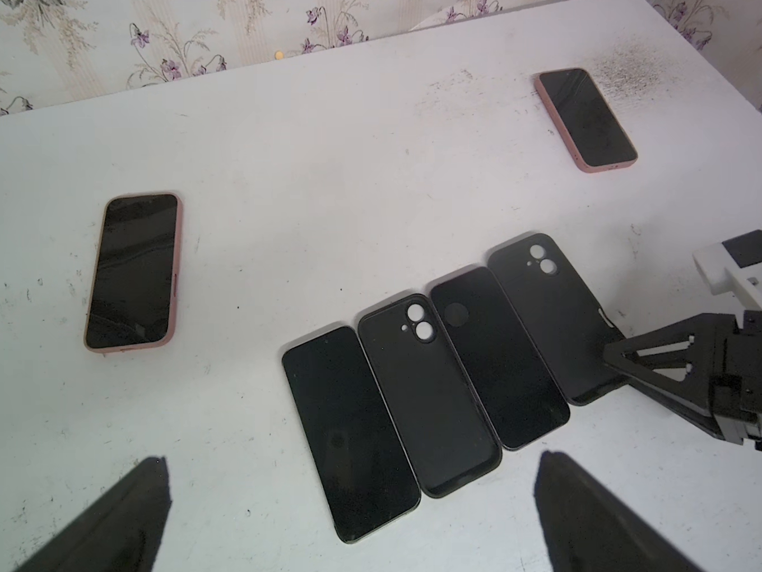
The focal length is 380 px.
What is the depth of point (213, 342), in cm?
34.3
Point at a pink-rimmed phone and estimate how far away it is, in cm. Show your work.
Pixel: (136, 271)
Endpoints: (128, 349), (139, 194)
Size in pixels = sqrt((139 - 128)**2 + (349 - 194)**2) = 155 px
Physical size ~ 15.0 cm
Depth = focal length * physical size / size in pixels = 380 * 15.0 / 155 = 36.8 cm
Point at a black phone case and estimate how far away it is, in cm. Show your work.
Pixel: (450, 444)
Endpoints: (390, 412), (466, 376)
Size in pixels = sqrt((466 - 390)**2 + (412 - 376)**2) = 84 px
Physical size ~ 7.4 cm
Depth = focal length * physical size / size in pixels = 380 * 7.4 / 84 = 33.5 cm
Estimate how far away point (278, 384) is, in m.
0.330
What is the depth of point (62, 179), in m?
0.408
